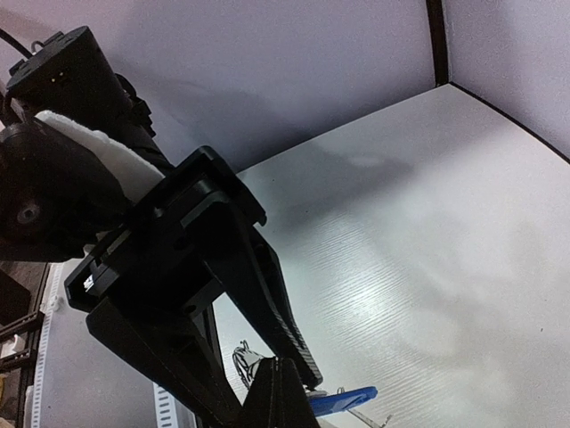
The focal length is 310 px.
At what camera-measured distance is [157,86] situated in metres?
0.571

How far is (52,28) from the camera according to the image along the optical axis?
0.414 metres

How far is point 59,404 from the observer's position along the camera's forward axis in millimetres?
415

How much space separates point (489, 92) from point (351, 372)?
69.7cm

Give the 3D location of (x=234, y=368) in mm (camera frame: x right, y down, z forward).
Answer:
(-60, 217, 391)

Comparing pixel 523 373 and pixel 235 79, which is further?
pixel 235 79

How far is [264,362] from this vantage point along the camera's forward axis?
8.6 centimetres

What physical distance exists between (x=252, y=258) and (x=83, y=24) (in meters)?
0.629

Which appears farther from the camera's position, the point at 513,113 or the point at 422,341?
the point at 513,113

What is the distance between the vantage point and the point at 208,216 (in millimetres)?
110

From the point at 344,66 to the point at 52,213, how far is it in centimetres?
72.4

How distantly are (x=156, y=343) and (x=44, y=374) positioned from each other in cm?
67.1

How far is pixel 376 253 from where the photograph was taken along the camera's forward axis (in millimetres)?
437

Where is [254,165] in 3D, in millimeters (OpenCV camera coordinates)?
(-58, -124, 765)

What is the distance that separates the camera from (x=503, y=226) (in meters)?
0.381

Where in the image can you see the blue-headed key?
(343, 401)

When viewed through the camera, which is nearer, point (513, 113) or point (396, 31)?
point (513, 113)

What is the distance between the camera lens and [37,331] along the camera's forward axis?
0.576 m
